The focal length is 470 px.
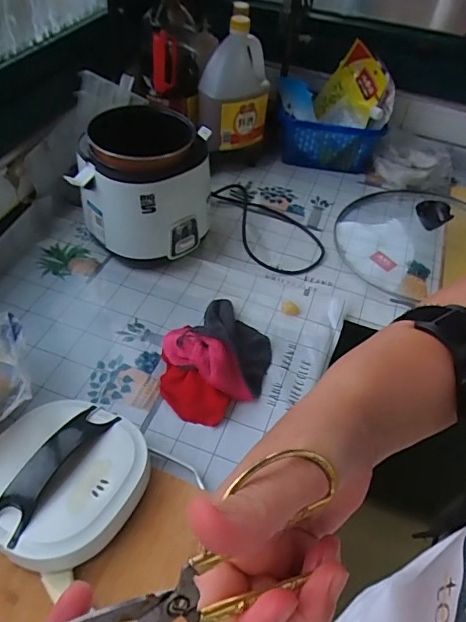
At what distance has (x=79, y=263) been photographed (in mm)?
771

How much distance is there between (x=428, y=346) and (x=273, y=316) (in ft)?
1.493

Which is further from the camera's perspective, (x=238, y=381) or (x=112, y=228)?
(x=112, y=228)

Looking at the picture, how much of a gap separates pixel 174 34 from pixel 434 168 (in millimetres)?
565

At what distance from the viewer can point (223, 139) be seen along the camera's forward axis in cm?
90.3

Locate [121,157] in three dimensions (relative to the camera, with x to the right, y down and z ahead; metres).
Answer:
(-0.153, -0.211, 0.638)

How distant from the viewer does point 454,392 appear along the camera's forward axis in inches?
10.52

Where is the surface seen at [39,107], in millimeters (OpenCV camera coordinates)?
(-309, -325, 745)

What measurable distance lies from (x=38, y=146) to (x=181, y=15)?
0.342 metres

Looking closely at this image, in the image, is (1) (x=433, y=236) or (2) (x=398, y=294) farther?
(1) (x=433, y=236)

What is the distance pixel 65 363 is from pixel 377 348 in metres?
0.492

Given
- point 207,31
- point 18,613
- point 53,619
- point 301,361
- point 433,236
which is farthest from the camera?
point 207,31

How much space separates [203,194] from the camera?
2.439ft

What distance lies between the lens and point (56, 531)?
0.445m

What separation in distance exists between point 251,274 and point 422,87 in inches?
22.95

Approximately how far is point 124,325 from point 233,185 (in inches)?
14.24

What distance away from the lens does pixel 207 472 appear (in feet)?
1.799

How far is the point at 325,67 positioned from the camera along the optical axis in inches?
40.79

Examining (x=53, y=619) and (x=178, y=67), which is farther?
(x=178, y=67)

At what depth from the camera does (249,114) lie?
35.24 inches

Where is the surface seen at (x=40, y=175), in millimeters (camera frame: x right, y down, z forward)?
(-323, -227, 781)

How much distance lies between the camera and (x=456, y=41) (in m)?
0.912

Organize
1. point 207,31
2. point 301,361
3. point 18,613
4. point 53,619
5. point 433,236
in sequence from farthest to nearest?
point 207,31 > point 433,236 > point 301,361 > point 18,613 > point 53,619
